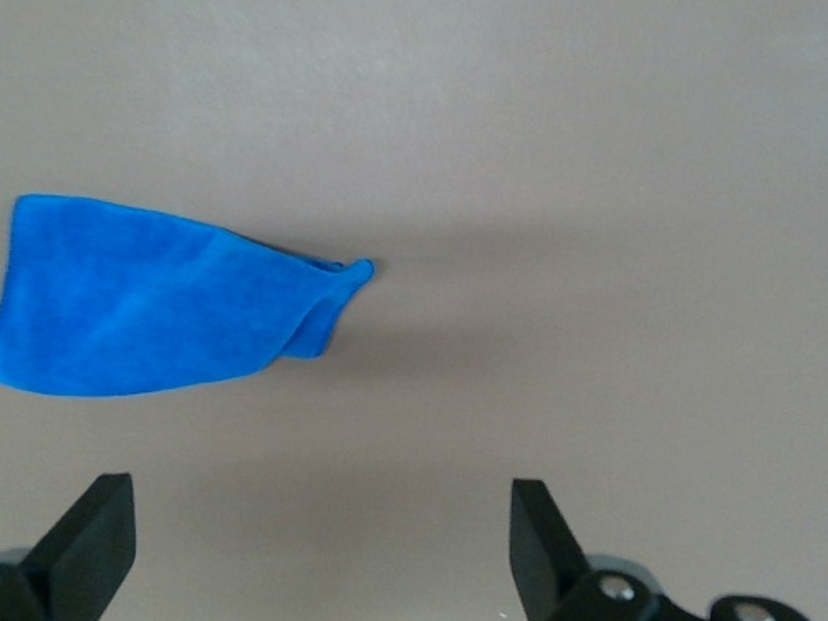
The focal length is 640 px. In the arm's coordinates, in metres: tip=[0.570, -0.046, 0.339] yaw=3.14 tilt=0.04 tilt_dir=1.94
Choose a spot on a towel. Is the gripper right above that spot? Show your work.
Towel: pixel (159, 302)
Where the gripper would land: (344, 270)
Gap right in the picture ≈ -0.143 m
Gap up in the picture ≈ -0.023 m
Picture right, in the arm's axes = (cos(yaw), sin(yaw)) = (cos(3.14), sin(3.14)) = (-1.000, 0.002)
Picture up, in the arm's axes = (-sin(yaw), cos(yaw)) = (-0.002, -1.000)
Move = gap right * picture right + gap up * picture up = -0.143 * (-1.000, 0.002) + (-0.023) * (-0.002, -1.000) = (0.143, 0.023) m
Target = tip + move = (0.570, -0.046) + (0.143, 0.023) = (0.713, -0.023) m
Distance to move = sqrt(0.143^2 + 0.023^2) = 0.145 m
Lined up (within 0.02 m)? 0.145 >= 0.02, so no
